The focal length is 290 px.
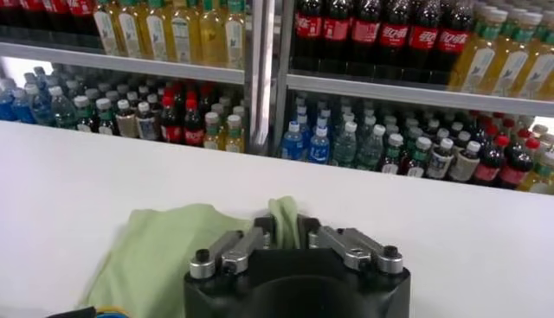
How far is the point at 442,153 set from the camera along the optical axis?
26.68 inches

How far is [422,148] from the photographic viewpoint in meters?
0.676

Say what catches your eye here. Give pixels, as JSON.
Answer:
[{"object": "shirt", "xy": [282, 218]}]
